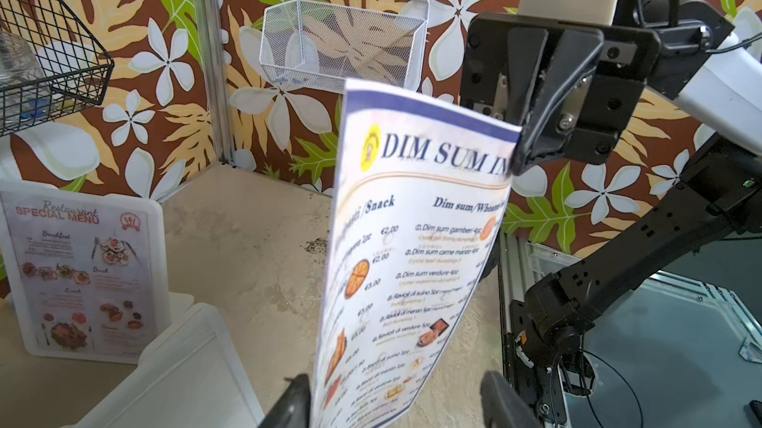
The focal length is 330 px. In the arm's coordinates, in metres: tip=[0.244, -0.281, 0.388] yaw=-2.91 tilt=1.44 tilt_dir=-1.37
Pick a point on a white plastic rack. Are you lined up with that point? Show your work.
White plastic rack: at (179, 402)
Where the gripper would land if lowered straight down: below the picture
Offset right in the picture ≈ -0.148 m
Offset up in the picture ≈ 0.089 m
Picture right, in the arm's axes = (cos(yaw), sin(yaw)) = (cos(-2.91), sin(-2.91)) = (-0.973, -0.230)
Picture up, in the arm's axes = (-sin(yaw), cos(yaw)) = (0.230, -0.973)
Move = offset right × picture right + offset up × picture up = -0.148 × (-0.973, -0.230) + 0.089 × (0.230, -0.973) = (0.164, -0.053) m
Target = tip + move = (0.244, -0.281) + (0.164, -0.053) = (0.408, -0.334) m
Length of the move = √(0.164² + (-0.053)²) = 0.172 m
Lined up (within 0.02 m)? 0.172 ≥ 0.02, so no
